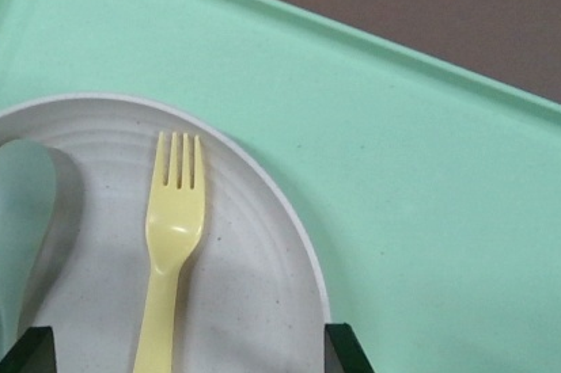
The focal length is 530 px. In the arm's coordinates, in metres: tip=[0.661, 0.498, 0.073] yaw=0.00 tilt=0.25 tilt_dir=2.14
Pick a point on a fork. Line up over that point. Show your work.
Fork: at (165, 277)
Going straight down, the gripper lands at: (215, 307)
Offset right in the image ≈ -0.018 m
Offset up in the image ≈ 0.014 m
Image right, in the arm's axes = (cos(yaw), sin(yaw)) = (cos(0.00), sin(0.00)) = (1.000, 0.000)
Image up, in the arm's axes = (-sin(yaw), cos(yaw)) = (0.000, 1.000)
Move = offset right · image right + offset up · image up = -0.018 · (1.000, 0.000) + 0.014 · (0.000, 1.000) = (-0.018, 0.014) m
Goal = tip + move = (0.661, 0.498) + (-0.018, 0.014) = (0.643, 0.512) m
Distance to move = √((-0.018)² + 0.014²) = 0.023 m
Lined up to begin with (within 0.02 m)? 0.023 ≥ 0.02, so no
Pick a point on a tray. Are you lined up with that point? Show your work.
Tray: at (439, 229)
Going straight down, the gripper lands at: (215, 307)
Offset right in the image ≈ 0.094 m
Offset up in the image ≈ 0.031 m
Image right, in the arm's axes = (cos(yaw), sin(yaw)) = (cos(0.00), sin(0.00)) = (1.000, 0.000)
Image up, in the arm's axes = (-sin(yaw), cos(yaw)) = (0.000, 1.000)
Move = offset right · image right + offset up · image up = 0.094 · (1.000, 0.000) + 0.031 · (0.000, 1.000) = (0.094, 0.031) m
Goal = tip + move = (0.661, 0.498) + (0.094, 0.031) = (0.755, 0.529) m
Distance to move = √(0.094² + 0.031²) = 0.099 m
Lined up (within 0.02 m)? 0.099 ≥ 0.02, so no
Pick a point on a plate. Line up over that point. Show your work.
Plate: at (249, 366)
Going straight down, the gripper lands at: (215, 307)
Offset right in the image ≈ 0.013 m
Offset up in the image ≈ -0.025 m
Image right, in the arm's axes = (cos(yaw), sin(yaw)) = (cos(0.00), sin(0.00)) = (1.000, 0.000)
Image up, in the arm's axes = (-sin(yaw), cos(yaw)) = (0.000, 1.000)
Move = offset right · image right + offset up · image up = 0.013 · (1.000, 0.000) + (-0.025) · (0.000, 1.000) = (0.013, -0.025) m
Goal = tip + move = (0.661, 0.498) + (0.013, -0.025) = (0.674, 0.473) m
Distance to move = √(0.013² + (-0.025)²) = 0.028 m
Lined up to begin with (within 0.02 m)? 0.028 ≥ 0.02, so no
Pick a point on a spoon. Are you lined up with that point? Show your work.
Spoon: at (11, 216)
Going straight down, the gripper lands at: (215, 307)
Offset right in the image ≈ -0.073 m
Offset up in the image ≈ 0.039 m
Image right, in the arm's axes = (cos(yaw), sin(yaw)) = (cos(0.00), sin(0.00)) = (1.000, 0.000)
Image up, in the arm's axes = (-sin(yaw), cos(yaw)) = (0.000, 1.000)
Move = offset right · image right + offset up · image up = -0.073 · (1.000, 0.000) + 0.039 · (0.000, 1.000) = (-0.073, 0.039) m
Goal = tip + move = (0.661, 0.498) + (-0.073, 0.039) = (0.588, 0.537) m
Distance to move = √((-0.073)² + 0.039²) = 0.083 m
Lined up (within 0.02 m)? 0.083 ≥ 0.02, so no
